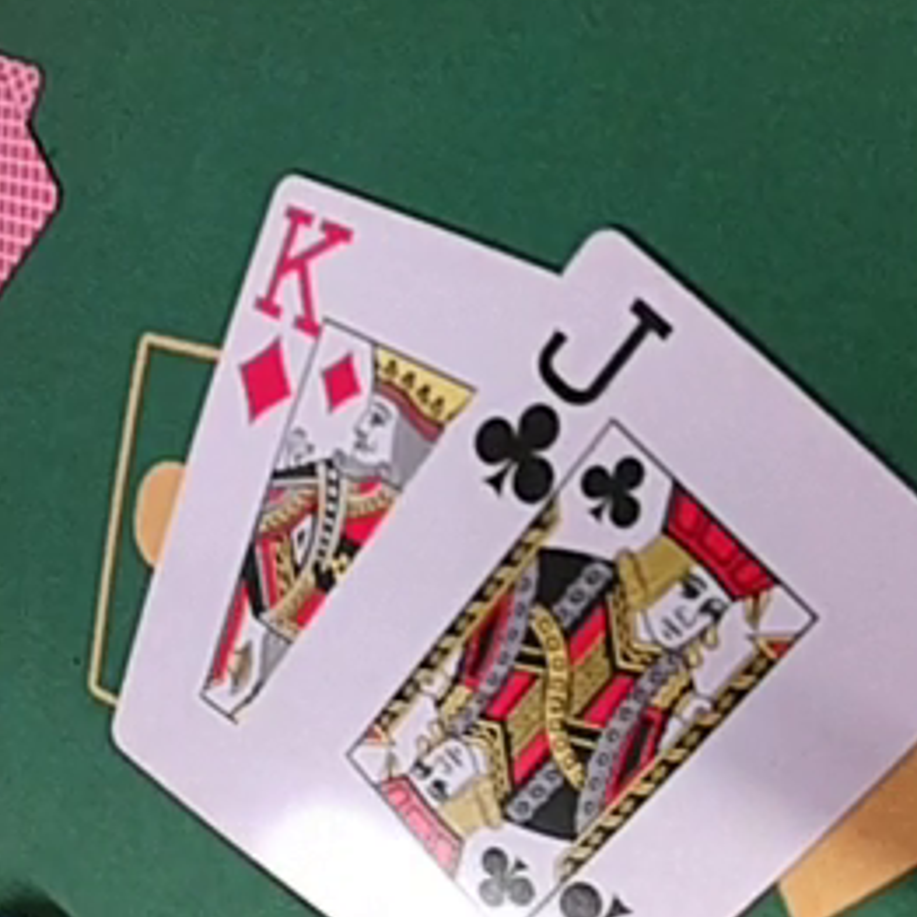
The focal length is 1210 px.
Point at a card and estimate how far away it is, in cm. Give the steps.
Position in the image: (659, 617)
Edges: (403, 498), (785, 863)
Apparent size = sqrt((785 - 403)^2 + (863 - 498)^2) = 528 px
Real size ≈ 6.2 cm
Depth = focal length * real size / apparent size = 1210 * 6.2 / 528 = 14.2 cm
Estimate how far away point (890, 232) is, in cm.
11.8
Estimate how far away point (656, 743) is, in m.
0.13
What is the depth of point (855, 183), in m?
0.12
